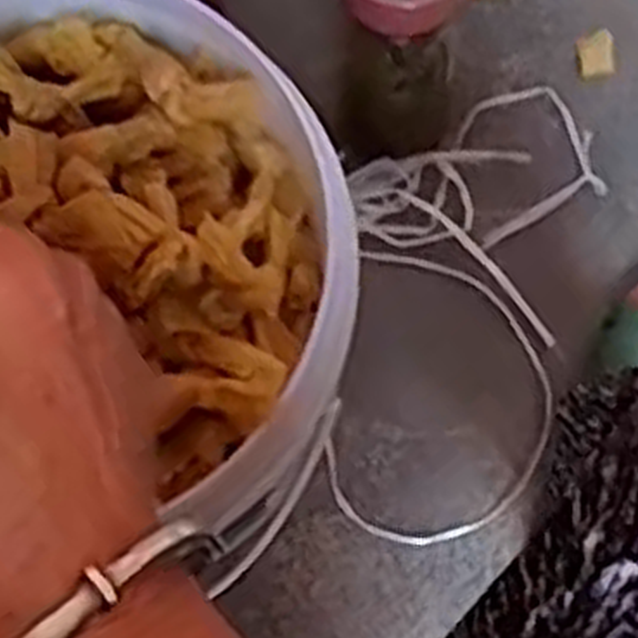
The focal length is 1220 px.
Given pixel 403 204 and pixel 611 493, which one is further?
pixel 403 204

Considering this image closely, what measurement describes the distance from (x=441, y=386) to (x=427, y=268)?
7.5 cm

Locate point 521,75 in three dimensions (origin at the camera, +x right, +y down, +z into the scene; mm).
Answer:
(131, -157, 798)

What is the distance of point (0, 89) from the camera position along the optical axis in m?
0.542

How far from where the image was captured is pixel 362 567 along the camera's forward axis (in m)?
0.705

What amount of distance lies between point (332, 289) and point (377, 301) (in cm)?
27.8

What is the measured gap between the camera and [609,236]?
75.9 centimetres

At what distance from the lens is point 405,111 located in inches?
29.28

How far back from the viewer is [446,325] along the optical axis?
29.64 inches

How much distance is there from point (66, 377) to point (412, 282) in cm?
52.1

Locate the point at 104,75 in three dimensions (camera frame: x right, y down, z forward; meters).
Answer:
(-0.091, -0.104, 0.539)

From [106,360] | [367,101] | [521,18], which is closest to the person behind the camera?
[106,360]

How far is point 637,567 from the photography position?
284 mm

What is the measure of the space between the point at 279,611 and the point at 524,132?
0.336 meters

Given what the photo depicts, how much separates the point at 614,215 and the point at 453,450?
0.182 meters

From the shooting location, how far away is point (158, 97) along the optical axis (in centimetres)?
52.4

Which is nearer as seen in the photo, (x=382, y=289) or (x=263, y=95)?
(x=263, y=95)

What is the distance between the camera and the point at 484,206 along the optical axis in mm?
765

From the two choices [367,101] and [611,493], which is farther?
[367,101]

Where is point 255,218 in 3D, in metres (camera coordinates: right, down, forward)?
(-0.027, -0.042, 0.525)

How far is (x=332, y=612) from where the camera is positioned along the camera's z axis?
2.311ft

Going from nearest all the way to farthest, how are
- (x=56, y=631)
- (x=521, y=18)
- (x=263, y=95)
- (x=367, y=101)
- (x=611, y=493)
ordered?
(x=56, y=631) < (x=611, y=493) < (x=263, y=95) < (x=367, y=101) < (x=521, y=18)

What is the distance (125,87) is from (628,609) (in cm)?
34.5
